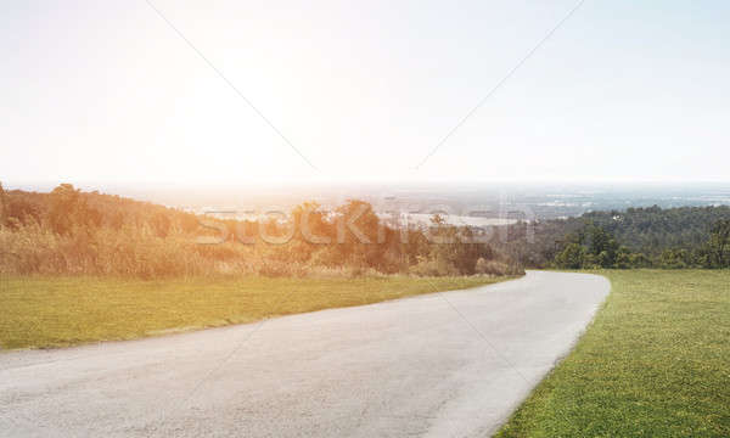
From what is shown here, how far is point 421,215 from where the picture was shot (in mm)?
23891

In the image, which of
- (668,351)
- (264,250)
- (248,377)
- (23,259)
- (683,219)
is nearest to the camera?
(248,377)

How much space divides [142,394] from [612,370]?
5890 mm

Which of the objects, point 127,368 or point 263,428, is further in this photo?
point 127,368

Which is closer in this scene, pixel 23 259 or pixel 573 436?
pixel 573 436

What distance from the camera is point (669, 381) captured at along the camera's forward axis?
6066 millimetres

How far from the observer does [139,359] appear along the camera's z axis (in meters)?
6.79

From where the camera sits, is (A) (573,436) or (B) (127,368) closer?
(A) (573,436)

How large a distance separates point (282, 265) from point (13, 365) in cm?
970

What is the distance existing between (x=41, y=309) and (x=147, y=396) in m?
5.40

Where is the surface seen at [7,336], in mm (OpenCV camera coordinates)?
(-5587, 1837, 7645)

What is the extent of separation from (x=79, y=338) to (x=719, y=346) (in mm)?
10141

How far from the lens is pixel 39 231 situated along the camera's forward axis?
14492mm

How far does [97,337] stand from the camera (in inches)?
307

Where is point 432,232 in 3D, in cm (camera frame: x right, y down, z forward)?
(306, 63, 2217)

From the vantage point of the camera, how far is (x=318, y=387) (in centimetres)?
584

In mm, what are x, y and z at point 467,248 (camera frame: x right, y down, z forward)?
(4728, 1371, 22469)

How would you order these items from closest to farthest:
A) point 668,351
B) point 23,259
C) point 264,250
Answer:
point 668,351
point 23,259
point 264,250

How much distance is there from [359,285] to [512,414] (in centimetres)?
935

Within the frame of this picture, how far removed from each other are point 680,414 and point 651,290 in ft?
41.4

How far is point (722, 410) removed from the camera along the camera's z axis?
205 inches

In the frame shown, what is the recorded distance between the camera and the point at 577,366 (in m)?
6.70

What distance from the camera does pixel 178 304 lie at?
34.3 feet
